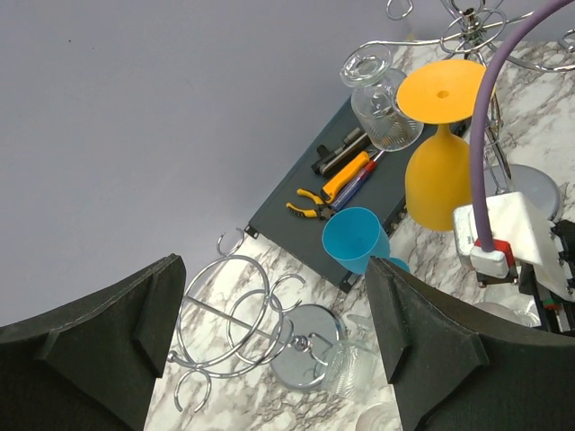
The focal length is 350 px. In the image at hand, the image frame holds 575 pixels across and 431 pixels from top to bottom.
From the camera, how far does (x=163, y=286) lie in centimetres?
12.5

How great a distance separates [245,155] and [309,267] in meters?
0.29

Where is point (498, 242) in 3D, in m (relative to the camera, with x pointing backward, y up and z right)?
(-0.214, -0.014, 0.127)

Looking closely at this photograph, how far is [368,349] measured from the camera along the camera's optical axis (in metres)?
0.51

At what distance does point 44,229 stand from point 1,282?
0.11m

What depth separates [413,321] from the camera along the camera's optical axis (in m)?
0.10

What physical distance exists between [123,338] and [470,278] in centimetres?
54.2

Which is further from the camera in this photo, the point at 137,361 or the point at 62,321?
the point at 137,361

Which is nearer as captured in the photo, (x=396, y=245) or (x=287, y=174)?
(x=396, y=245)

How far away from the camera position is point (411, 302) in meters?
0.10

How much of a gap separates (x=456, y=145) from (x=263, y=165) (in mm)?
524

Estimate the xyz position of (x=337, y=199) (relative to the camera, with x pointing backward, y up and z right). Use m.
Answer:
(-0.673, 0.038, 0.089)

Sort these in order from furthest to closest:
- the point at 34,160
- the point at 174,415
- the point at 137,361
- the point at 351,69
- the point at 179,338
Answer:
the point at 179,338
the point at 174,415
the point at 34,160
the point at 351,69
the point at 137,361

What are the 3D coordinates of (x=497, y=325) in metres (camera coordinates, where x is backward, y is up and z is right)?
(-0.076, -0.023, 0.045)

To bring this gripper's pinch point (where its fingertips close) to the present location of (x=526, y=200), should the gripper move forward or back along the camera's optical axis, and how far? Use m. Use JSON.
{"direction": "forward", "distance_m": 0.075}

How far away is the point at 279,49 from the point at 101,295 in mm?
729

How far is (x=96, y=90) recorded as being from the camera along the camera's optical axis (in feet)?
1.85

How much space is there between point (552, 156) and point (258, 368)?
2.012 feet

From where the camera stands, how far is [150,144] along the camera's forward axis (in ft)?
2.11

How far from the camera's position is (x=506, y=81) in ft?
2.24

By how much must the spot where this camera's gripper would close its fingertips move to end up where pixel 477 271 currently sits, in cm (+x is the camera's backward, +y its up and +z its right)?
(-7.6, -1.4, 12.7)

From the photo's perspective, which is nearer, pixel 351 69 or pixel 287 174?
pixel 351 69

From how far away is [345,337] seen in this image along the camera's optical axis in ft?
1.89

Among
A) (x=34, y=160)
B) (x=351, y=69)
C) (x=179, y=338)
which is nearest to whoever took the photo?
(x=351, y=69)

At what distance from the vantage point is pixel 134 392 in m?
0.10

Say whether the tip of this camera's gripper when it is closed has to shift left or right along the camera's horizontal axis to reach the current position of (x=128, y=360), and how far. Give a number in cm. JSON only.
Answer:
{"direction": "left", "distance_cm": 3.9}

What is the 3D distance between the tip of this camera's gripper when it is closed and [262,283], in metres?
0.60
